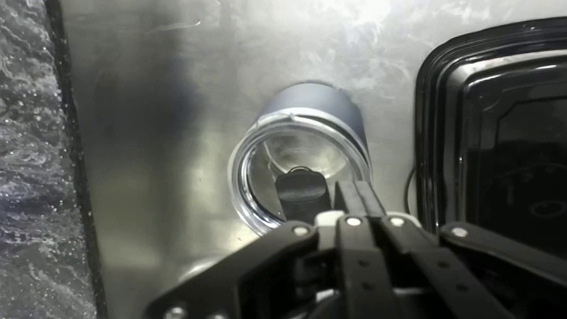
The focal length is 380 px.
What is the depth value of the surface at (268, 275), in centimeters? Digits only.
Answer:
10.2
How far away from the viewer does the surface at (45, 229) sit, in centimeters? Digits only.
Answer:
23.5
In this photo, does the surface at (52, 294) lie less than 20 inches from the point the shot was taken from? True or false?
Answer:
True.
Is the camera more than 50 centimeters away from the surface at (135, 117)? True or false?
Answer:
False.
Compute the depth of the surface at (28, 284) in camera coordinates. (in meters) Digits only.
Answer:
0.257
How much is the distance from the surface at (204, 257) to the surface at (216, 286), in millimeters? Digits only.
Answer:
308
